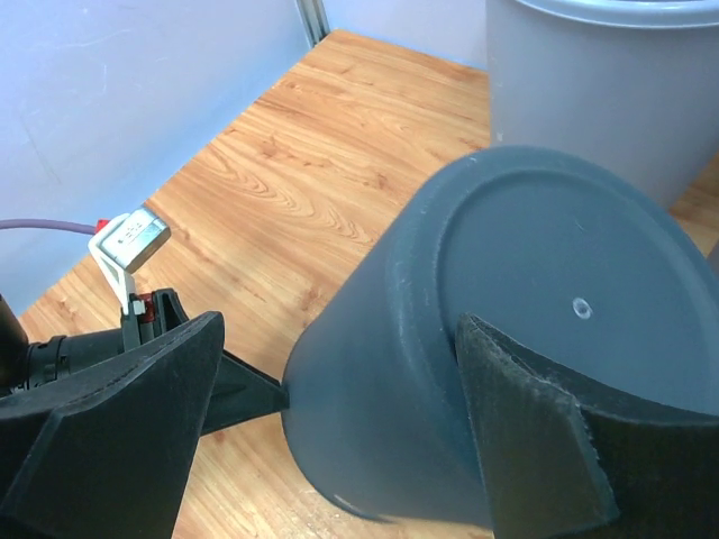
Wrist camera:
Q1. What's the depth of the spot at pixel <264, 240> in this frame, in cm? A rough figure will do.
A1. 55 cm

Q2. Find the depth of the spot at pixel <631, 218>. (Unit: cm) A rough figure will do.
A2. 18 cm

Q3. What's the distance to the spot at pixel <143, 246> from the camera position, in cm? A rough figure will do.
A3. 30 cm

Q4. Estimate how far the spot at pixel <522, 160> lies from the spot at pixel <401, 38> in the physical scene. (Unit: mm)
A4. 607 mm

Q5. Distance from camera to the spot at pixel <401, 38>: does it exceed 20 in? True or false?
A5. true

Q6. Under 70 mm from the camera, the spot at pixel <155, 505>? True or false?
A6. false

